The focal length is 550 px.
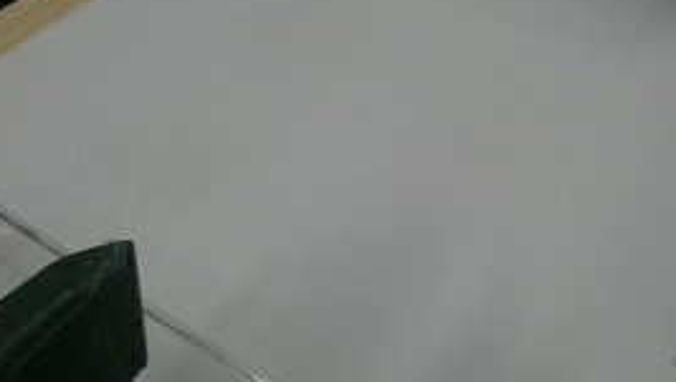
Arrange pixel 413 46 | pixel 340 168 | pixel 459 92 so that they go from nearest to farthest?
pixel 340 168
pixel 459 92
pixel 413 46

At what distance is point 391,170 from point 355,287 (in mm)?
72

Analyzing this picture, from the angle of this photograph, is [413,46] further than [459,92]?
Yes

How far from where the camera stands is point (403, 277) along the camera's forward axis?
24.6 cm

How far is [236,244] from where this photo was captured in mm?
269

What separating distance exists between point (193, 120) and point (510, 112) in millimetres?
184

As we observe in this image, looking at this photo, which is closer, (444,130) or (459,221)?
(459,221)

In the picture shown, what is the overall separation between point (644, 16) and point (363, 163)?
21.9 centimetres

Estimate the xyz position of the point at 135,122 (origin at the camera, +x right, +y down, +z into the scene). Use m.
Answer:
(-0.121, -0.040, 0.338)

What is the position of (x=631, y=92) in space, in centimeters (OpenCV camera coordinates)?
(16.8, -5.6, 31.0)

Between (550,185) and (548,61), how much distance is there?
0.332 feet

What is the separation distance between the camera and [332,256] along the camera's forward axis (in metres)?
0.258

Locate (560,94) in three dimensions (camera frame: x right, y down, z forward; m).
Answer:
(0.128, -0.055, 0.315)

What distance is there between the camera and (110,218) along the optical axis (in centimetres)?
28.9

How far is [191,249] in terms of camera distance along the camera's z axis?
270 millimetres

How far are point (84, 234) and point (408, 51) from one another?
0.218 m

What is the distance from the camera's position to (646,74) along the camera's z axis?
0.318 m

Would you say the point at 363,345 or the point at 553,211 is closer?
the point at 363,345

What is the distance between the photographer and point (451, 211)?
26.8 centimetres

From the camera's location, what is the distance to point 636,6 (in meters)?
0.362

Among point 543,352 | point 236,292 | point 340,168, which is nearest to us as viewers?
point 543,352

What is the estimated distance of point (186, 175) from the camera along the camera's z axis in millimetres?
303

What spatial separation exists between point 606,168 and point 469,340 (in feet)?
0.400
